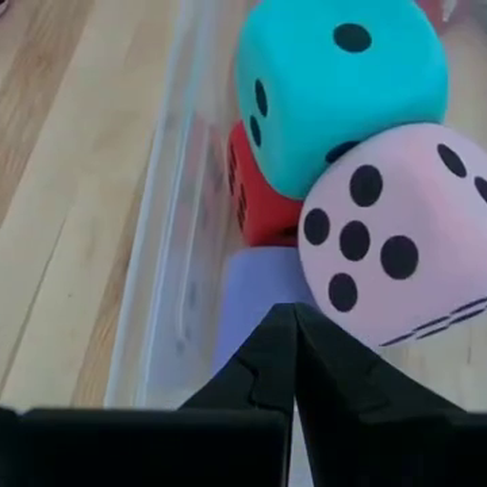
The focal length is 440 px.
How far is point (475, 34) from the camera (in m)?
0.413
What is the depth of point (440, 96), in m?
0.185
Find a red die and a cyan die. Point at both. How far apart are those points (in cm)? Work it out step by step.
Red die: at (267, 210), depth ≈ 25.1 cm
Cyan die: at (341, 73), depth ≈ 18.1 cm
Difference in the image plane ≈ 5.8 cm
Depth difference = 25.1 - 18.1 = 7.0 cm
Distance = sqrt(difference in the image plane^2 + depth difference^2) = sqrt(5.8^2 + 7.0^2) = 9.1 cm
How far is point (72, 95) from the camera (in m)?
0.362
